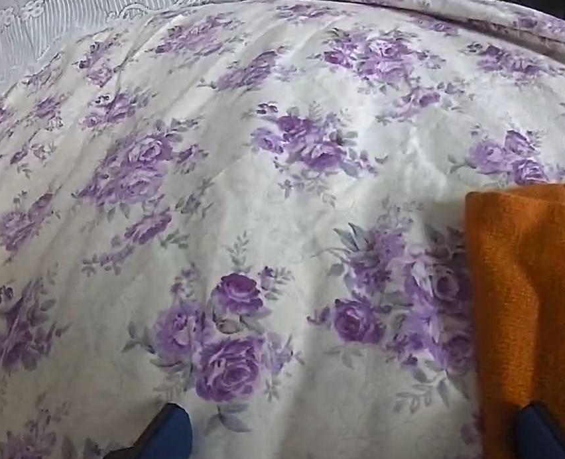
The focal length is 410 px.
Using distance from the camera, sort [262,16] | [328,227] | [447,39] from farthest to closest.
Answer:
1. [262,16]
2. [447,39]
3. [328,227]

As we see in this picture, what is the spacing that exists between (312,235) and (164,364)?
0.234ft

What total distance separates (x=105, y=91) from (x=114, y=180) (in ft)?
0.438

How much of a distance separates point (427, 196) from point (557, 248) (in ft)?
0.197

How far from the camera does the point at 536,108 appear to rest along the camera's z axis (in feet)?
0.626

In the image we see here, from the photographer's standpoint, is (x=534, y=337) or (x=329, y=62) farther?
(x=329, y=62)

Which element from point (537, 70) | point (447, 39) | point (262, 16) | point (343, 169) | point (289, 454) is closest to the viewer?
point (289, 454)

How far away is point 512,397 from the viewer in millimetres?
92

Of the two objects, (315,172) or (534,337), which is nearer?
(534,337)

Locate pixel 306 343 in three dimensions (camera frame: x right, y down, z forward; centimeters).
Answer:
(0.7, 3.5, 12.3)

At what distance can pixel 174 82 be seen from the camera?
0.256 metres

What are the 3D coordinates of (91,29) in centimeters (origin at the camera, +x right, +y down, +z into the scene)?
(-27.7, -28.8, 48.2)

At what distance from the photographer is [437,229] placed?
5.88 inches

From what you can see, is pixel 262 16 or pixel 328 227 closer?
pixel 328 227

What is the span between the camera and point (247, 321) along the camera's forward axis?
12.7cm

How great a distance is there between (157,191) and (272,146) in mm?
56

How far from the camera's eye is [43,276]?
0.160 meters

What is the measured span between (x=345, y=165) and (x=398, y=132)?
0.121 ft

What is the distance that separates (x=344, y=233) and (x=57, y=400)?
0.394 feet

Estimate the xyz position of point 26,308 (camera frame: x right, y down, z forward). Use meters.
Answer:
(-0.112, 0.028, 0.148)

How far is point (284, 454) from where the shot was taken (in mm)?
98

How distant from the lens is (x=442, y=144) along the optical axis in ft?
0.600

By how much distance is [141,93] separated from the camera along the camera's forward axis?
0.260 meters
